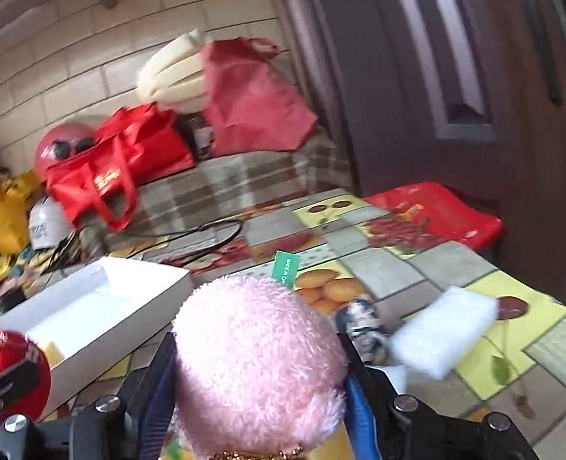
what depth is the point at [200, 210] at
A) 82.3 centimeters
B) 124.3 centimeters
A
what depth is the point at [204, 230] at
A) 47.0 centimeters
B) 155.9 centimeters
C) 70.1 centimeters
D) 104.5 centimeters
C
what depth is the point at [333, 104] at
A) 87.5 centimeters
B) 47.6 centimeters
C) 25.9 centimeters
A
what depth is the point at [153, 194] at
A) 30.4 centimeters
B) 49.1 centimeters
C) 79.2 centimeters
C
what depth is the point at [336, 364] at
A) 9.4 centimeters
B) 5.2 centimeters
A
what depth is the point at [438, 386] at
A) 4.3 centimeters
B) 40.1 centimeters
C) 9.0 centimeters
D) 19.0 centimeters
D
